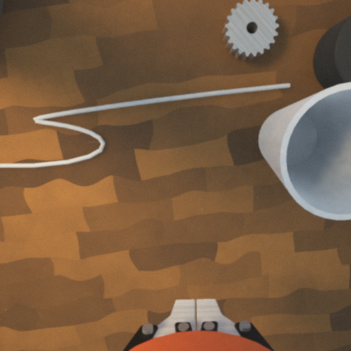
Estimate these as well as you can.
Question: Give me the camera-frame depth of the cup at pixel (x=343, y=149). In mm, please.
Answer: 179 mm from the camera.

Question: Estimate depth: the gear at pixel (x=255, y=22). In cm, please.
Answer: It's about 18.5 cm away.

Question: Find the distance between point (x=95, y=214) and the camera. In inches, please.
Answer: Maybe 9.3 in.

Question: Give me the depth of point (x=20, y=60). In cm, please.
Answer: That's 21.4 cm.

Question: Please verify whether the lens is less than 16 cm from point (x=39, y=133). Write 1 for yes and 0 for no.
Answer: 0

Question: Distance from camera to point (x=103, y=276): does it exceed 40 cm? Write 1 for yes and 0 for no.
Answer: 0

